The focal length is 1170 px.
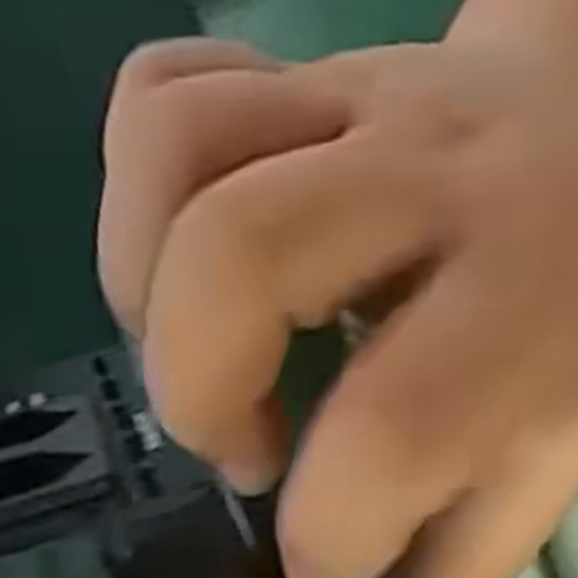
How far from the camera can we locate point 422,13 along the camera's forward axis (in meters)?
1.32

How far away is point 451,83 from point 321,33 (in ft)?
3.69

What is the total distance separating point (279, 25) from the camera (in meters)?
1.29

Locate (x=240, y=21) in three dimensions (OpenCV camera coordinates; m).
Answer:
(-0.053, -0.289, 1.288)

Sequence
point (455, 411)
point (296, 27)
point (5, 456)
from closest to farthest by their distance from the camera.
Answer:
point (455, 411), point (5, 456), point (296, 27)

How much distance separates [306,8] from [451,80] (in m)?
1.12

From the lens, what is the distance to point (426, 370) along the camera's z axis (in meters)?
0.16

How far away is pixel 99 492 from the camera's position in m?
0.19

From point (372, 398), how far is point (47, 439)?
0.258 feet

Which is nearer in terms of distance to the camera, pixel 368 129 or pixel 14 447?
pixel 368 129

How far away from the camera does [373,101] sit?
19.4cm

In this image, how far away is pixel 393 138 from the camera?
0.18 metres

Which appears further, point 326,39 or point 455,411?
point 326,39

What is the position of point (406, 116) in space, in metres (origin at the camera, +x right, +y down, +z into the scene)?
(0.019, -0.028, 0.193)

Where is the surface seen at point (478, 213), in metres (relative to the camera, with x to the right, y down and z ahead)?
(0.028, -0.011, 0.175)

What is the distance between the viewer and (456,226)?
0.566ft

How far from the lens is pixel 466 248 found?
170 mm

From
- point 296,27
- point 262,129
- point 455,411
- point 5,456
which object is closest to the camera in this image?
point 455,411

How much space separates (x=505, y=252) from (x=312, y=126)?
36 millimetres

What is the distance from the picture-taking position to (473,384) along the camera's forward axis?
0.530 feet

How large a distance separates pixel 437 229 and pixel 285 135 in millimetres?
28

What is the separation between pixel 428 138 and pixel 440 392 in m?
0.05

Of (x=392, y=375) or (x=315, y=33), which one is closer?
(x=392, y=375)
